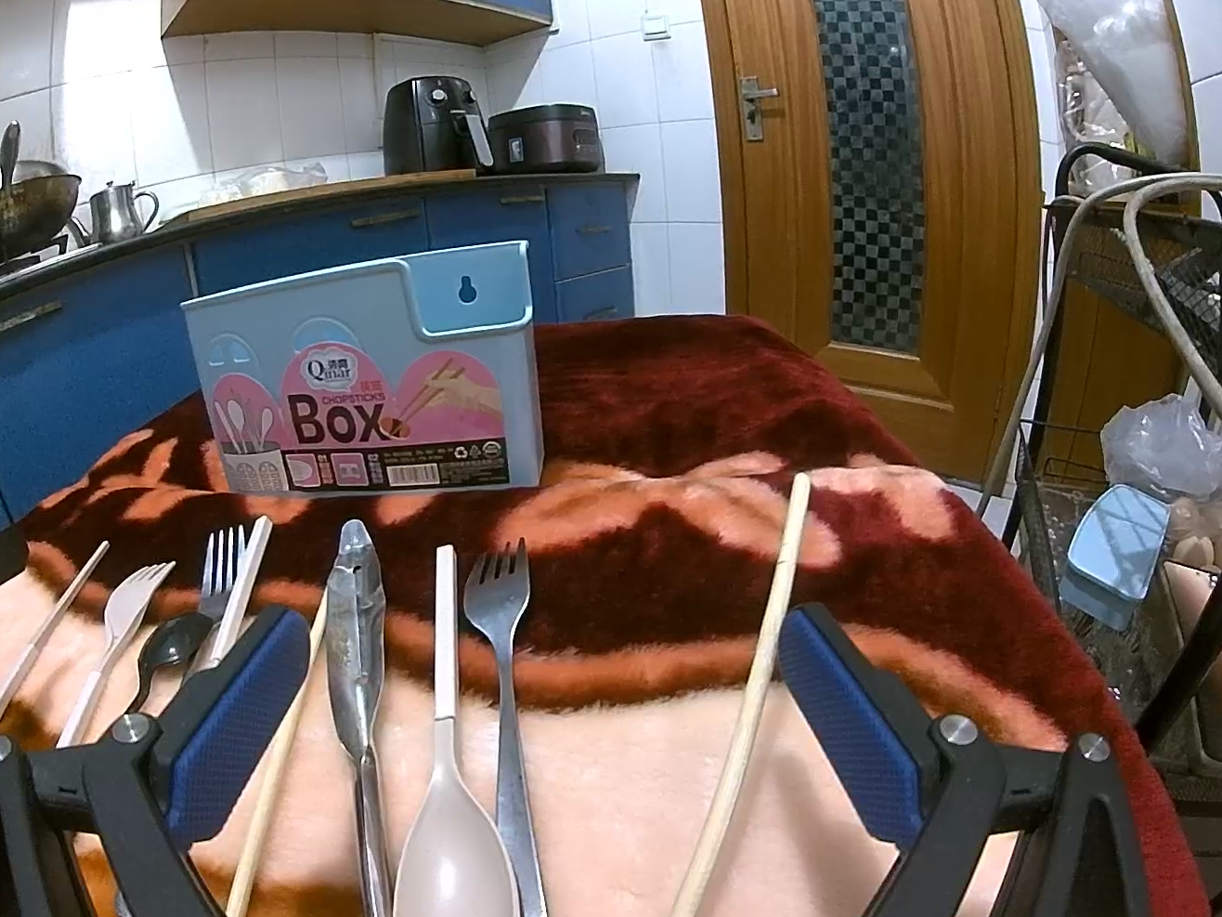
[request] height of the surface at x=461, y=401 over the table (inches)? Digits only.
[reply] 1.6
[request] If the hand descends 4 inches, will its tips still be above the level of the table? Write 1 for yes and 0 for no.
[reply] 0.
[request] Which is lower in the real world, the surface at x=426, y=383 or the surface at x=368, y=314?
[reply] surface at x=426, y=383
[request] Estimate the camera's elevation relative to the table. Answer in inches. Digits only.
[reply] 5.1
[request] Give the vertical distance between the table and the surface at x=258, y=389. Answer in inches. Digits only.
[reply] 2.3
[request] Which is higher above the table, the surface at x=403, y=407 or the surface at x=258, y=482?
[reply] surface at x=403, y=407
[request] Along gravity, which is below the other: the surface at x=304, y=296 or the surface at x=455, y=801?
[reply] surface at x=455, y=801
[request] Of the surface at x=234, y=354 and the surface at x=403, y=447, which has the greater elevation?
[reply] surface at x=234, y=354
